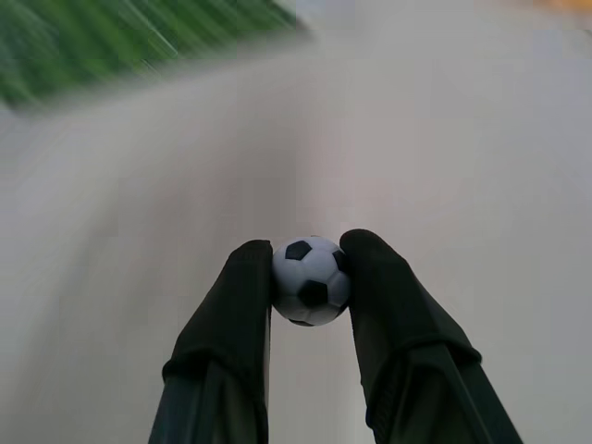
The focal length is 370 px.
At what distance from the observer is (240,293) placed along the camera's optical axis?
0.231 feet

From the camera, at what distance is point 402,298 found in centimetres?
6.8

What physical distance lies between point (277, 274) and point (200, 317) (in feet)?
0.079

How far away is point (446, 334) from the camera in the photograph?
63mm

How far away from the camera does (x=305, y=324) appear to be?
0.087m

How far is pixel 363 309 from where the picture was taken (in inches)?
3.04

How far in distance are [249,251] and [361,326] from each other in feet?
0.100

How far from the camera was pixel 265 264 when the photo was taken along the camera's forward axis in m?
0.082

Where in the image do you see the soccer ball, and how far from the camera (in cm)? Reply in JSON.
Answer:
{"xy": [309, 280], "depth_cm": 8.1}

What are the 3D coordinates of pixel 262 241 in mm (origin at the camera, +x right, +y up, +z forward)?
(-7, -5, 93)

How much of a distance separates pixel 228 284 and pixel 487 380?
0.049 m

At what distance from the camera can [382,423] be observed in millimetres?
68

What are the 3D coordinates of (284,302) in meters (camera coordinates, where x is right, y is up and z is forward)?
(-0.002, -0.019, 0.084)

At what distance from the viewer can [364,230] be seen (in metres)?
0.096
